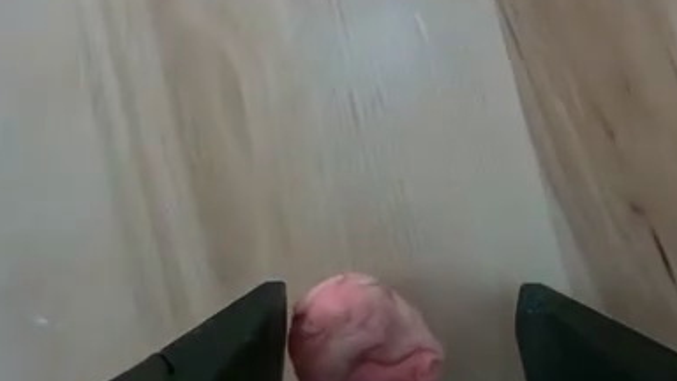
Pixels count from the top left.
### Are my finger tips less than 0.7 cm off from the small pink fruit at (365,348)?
nope

